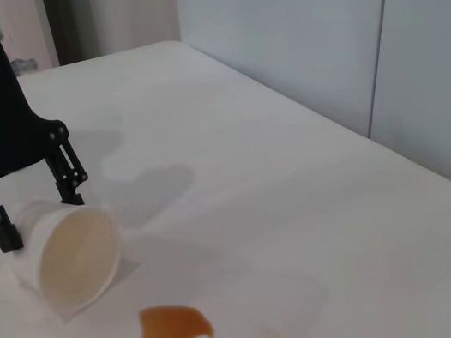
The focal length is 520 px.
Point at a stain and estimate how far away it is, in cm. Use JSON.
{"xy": [173, 323], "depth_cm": 37.0}
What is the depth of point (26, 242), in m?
0.363
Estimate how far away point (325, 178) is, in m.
0.524
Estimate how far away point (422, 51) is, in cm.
50.3
